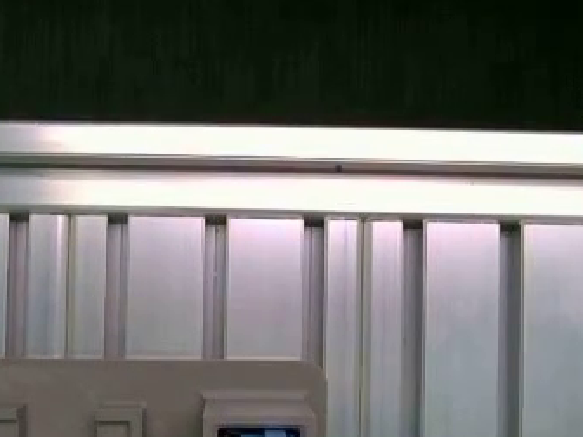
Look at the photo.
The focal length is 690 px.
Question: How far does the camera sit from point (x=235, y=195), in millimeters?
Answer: Approximately 278 mm.

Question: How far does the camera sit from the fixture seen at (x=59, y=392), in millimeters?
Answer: Approximately 254 mm.

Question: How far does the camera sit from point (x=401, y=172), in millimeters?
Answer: Approximately 287 mm.

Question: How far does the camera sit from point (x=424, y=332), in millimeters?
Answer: Approximately 278 mm.

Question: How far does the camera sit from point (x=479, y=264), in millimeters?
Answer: Approximately 285 mm.

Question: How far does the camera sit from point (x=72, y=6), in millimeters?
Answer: Approximately 1087 mm.

